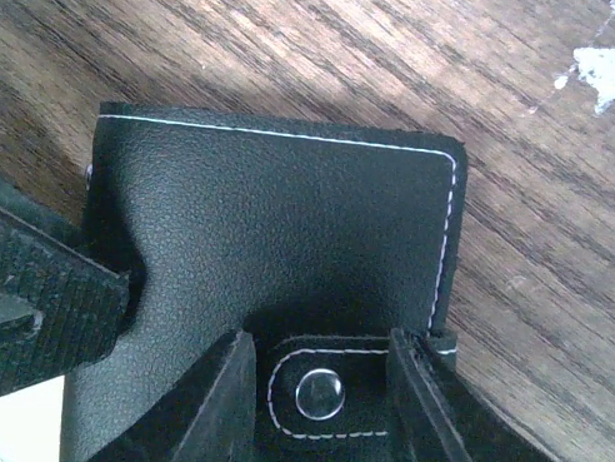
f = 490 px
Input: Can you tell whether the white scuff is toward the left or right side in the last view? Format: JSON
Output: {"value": "right"}
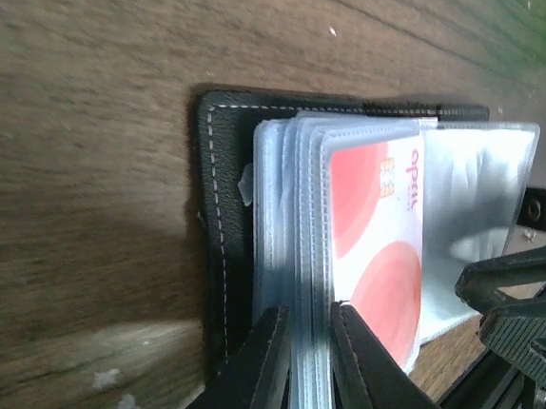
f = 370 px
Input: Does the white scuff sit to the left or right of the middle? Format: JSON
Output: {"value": "left"}
